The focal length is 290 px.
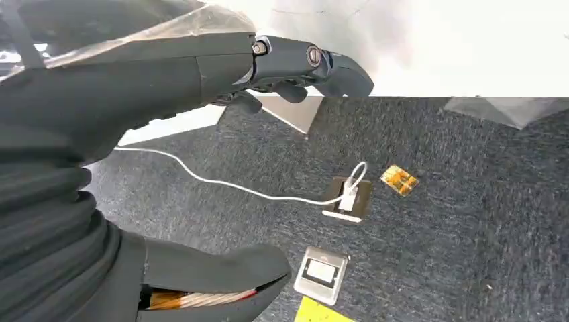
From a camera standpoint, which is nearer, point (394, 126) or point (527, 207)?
point (527, 207)

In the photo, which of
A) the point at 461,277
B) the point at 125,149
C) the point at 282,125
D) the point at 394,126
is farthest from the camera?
the point at 125,149

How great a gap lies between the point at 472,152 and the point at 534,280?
0.954 ft

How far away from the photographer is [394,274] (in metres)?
0.62

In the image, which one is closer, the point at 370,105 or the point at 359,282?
the point at 359,282

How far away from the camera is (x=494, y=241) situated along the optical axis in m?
0.57

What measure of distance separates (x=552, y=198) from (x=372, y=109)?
478 mm

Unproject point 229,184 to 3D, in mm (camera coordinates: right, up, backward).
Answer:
(-210, -73, -1000)

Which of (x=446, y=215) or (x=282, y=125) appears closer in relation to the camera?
(x=446, y=215)

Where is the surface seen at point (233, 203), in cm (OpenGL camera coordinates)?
(-18.3, -13.3, -94.7)

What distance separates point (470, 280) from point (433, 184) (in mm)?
221

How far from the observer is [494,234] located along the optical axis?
22.73 inches

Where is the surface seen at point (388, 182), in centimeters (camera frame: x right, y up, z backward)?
(25.3, -4.9, -73.9)

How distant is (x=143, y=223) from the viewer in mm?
1118

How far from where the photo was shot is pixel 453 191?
0.66m

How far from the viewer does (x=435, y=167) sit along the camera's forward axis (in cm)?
70.2

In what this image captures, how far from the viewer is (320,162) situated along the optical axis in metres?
0.87

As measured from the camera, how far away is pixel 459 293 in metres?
0.55

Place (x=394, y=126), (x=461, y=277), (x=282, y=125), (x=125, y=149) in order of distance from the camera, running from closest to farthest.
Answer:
1. (x=461, y=277)
2. (x=394, y=126)
3. (x=282, y=125)
4. (x=125, y=149)

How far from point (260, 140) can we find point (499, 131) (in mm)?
703

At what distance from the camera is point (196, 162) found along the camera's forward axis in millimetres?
1151

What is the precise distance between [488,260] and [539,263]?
7.7 cm

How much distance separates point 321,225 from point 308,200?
0.275 feet
